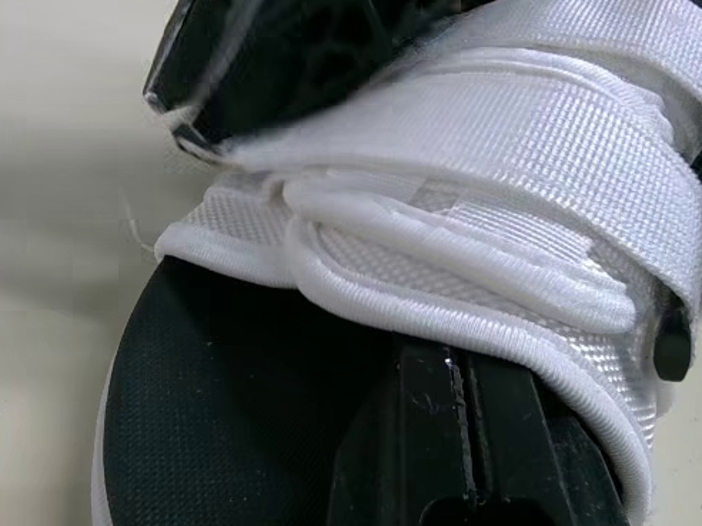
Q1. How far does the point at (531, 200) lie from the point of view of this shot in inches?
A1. From the viewpoint of this photo, the point at (531, 200) is 2.9 inches away.

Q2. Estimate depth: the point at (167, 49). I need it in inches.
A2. The point at (167, 49) sits 4.1 inches from the camera.

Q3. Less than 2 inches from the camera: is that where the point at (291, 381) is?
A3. No.

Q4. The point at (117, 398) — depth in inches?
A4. The distance from the camera to the point at (117, 398) comes out to 3.6 inches.

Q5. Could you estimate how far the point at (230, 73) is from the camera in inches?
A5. Along the camera's viewing axis, the point at (230, 73) is 4.0 inches out.

